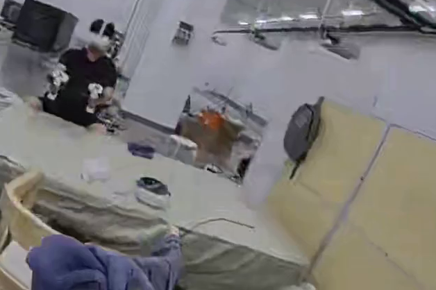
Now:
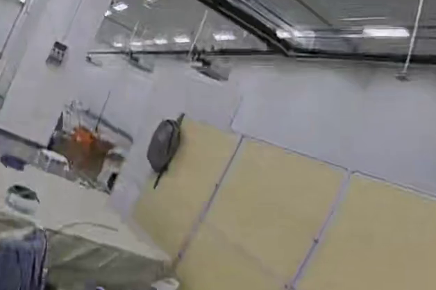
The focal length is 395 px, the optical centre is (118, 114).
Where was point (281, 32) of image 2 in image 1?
[414, 6]
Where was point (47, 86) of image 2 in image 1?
[174, 67]
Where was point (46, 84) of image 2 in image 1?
[172, 66]
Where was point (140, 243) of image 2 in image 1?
[276, 242]
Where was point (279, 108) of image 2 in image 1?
[414, 89]
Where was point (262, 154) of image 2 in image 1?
[412, 145]
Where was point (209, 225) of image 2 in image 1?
[350, 223]
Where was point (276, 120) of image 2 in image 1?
[411, 102]
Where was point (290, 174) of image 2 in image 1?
out of view
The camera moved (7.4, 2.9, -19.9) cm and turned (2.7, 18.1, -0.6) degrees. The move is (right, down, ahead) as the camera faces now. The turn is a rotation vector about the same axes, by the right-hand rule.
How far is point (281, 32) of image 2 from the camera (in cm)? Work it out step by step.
Match in image 1: (414, 6)
Lens distortion: too large to triangulate
Depth by eye ≈ 821.5 cm
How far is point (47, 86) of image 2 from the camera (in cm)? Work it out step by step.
Match in image 1: (174, 67)
Lens distortion: small
Corrected for the turn = (174, 67) rotated by (-2.7, -18.1, 0.6) degrees = (49, 86)
Disparity in x = 49 - 47 = 2 px, too small to triangulate
Depth by eye ≈ 666.5 cm
